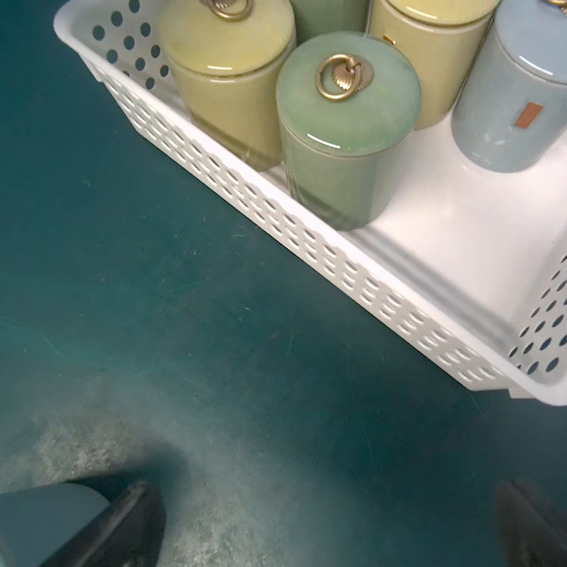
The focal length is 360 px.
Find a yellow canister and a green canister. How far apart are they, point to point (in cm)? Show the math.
Yellow canister: pixel (227, 41), depth ≈ 20.3 cm
Green canister: pixel (348, 95), depth ≈ 18.9 cm
Gap in the image plane ≈ 7.6 cm
Depth gap = 20.3 − 18.9 = 1.4 cm
Straight-line distance = √(gap in the image plane² + depth gap²) = √(7.6² + 1.4²) = 7.7 cm
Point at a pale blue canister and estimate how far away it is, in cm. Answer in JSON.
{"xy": [556, 45], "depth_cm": 21.0}
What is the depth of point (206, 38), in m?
0.201
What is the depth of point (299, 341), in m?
0.250
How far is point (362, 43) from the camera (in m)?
0.202
